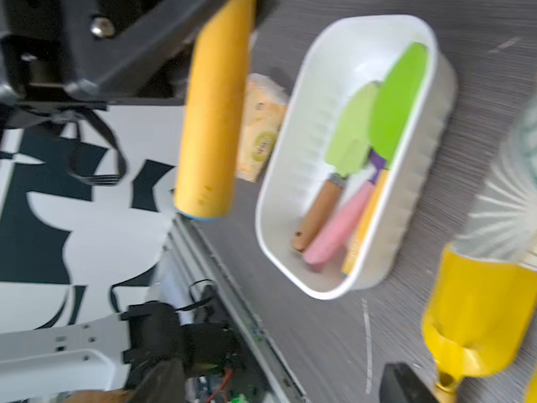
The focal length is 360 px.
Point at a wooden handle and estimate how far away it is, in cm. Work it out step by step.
Location: (330, 192)
Opposite edges: (296, 250), (336, 183)
Size in pixels = sqrt((336 - 296)^2 + (250 - 183)^2) = 78 px
Actual size ≈ 8.1 cm
Depth = focal length * actual size / size in pixels = 360 * 8.1 / 78 = 37.4 cm
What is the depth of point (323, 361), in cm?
38.9
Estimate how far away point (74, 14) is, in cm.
12.9
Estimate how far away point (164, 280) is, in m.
0.748
